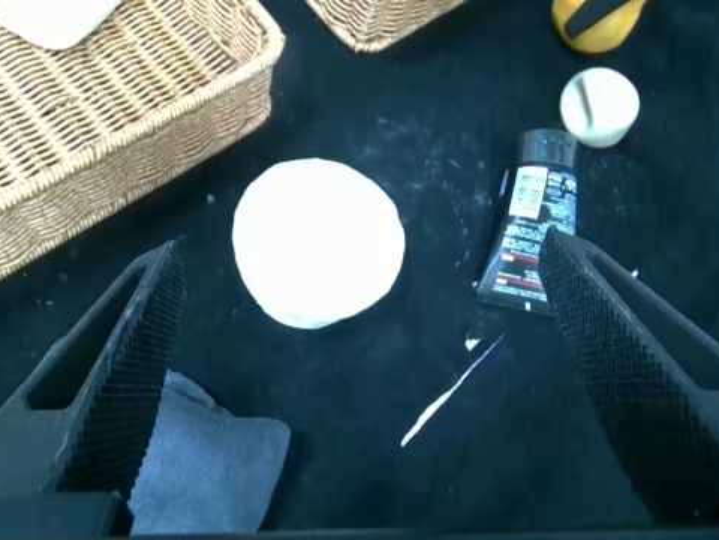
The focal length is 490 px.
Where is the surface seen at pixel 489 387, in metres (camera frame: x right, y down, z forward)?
(0.084, 0.077, 0.324)

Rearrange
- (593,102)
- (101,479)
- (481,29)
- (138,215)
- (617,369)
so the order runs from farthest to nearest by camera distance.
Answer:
(481,29), (593,102), (138,215), (617,369), (101,479)

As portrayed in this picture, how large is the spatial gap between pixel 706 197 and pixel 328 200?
1.142ft

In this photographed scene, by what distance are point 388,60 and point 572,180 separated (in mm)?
173

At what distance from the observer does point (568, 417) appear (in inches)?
13.05

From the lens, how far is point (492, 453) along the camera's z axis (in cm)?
30.9

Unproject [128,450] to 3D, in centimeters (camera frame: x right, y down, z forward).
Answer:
(-4.1, 3.2, 8.2)

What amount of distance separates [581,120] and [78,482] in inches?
17.21

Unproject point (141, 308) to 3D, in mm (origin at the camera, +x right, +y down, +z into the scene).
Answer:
(-42, 7, 90)

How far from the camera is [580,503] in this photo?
0.312 m

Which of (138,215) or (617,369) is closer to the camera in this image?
(617,369)

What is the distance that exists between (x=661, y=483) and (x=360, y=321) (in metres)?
0.239

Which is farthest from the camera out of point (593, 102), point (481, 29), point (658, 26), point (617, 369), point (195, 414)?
point (658, 26)

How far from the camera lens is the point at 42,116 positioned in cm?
29.7

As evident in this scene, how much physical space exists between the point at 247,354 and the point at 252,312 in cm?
2.6

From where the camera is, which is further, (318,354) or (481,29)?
(481,29)

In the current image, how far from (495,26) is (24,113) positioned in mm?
389

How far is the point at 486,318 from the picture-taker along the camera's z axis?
1.121ft

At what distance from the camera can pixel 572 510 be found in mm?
309

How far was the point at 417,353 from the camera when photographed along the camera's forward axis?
1.049ft

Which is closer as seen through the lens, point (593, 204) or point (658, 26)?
point (593, 204)

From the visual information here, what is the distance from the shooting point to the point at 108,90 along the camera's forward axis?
1.037 feet

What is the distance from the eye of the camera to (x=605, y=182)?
0.416m
